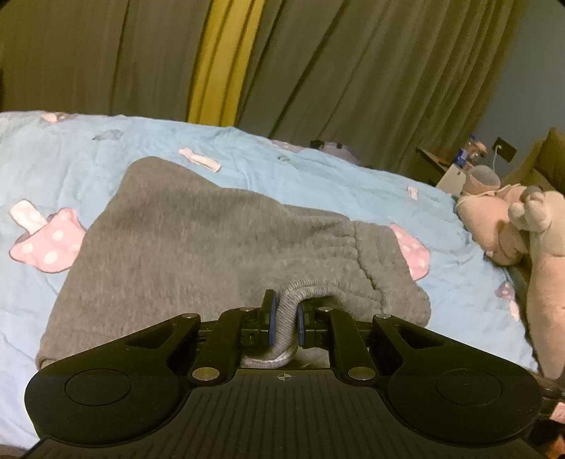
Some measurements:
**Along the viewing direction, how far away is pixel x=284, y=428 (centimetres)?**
4.4 centimetres

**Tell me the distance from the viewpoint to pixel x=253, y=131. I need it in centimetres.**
125.4 centimetres

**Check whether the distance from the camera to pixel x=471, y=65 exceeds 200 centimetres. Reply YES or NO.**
NO

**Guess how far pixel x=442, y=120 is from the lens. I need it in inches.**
46.9 inches

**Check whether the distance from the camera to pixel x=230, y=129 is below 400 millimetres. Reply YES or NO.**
NO

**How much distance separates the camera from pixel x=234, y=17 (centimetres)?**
83.0 centimetres

